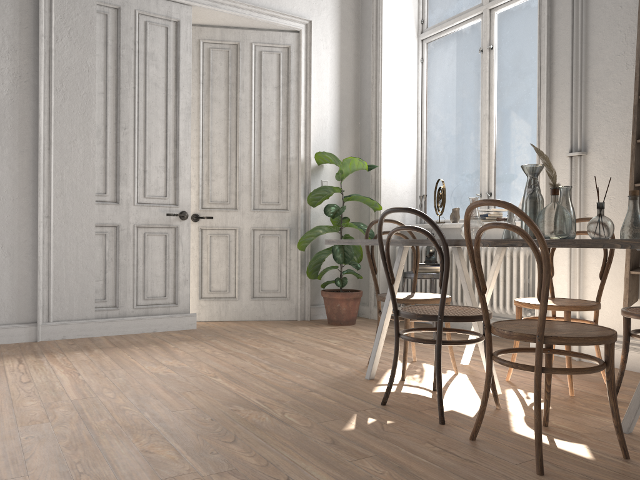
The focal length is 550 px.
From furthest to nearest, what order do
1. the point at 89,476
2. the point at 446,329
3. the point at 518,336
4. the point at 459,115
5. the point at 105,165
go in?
the point at 459,115 > the point at 105,165 > the point at 446,329 > the point at 518,336 > the point at 89,476

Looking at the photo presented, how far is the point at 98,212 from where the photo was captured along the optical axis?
444cm

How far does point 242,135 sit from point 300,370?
278cm

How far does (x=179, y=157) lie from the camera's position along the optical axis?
188 inches

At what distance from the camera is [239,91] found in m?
5.30

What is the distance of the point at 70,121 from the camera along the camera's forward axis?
431 centimetres

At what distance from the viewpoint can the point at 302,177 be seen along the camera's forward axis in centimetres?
540

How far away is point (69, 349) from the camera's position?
389cm

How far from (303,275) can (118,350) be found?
203cm

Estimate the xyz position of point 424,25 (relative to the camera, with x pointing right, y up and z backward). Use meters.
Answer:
(1.07, 2.24, -5.65)

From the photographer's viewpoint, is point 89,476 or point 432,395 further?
point 432,395

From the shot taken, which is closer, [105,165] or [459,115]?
[105,165]

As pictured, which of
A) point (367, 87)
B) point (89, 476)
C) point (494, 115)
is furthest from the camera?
point (367, 87)

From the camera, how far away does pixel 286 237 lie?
540 cm

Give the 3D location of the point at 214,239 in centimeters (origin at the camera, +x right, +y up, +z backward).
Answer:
(-101, 5, -530)

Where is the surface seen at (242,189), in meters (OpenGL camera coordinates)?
(-0.75, 0.53, -5.32)

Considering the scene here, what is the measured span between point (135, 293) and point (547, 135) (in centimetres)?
340

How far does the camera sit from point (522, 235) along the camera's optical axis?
6.12ft

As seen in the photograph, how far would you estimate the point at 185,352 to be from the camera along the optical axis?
150 inches

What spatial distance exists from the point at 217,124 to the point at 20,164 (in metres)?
1.79

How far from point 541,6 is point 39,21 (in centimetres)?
367

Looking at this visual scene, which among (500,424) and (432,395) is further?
(432,395)

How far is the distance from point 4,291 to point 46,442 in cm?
242
